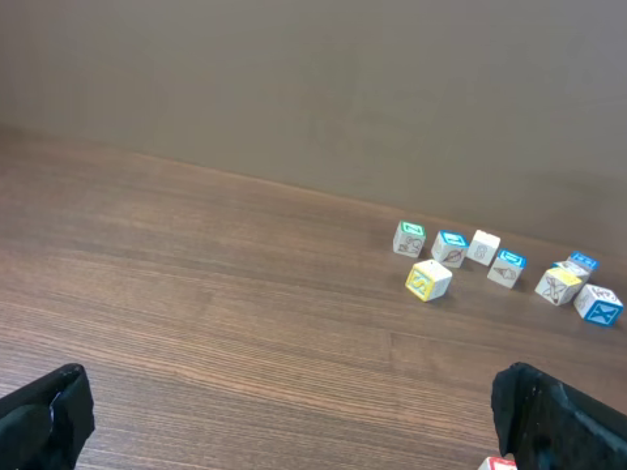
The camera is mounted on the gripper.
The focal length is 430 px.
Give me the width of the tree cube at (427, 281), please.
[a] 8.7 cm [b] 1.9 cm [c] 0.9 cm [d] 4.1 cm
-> d
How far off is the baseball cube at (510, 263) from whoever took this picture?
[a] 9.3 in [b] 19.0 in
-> b
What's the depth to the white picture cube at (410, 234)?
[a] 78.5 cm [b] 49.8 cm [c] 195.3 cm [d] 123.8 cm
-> b
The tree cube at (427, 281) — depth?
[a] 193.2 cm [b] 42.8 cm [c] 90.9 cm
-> b
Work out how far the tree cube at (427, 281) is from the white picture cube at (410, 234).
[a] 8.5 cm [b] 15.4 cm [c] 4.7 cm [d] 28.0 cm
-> a
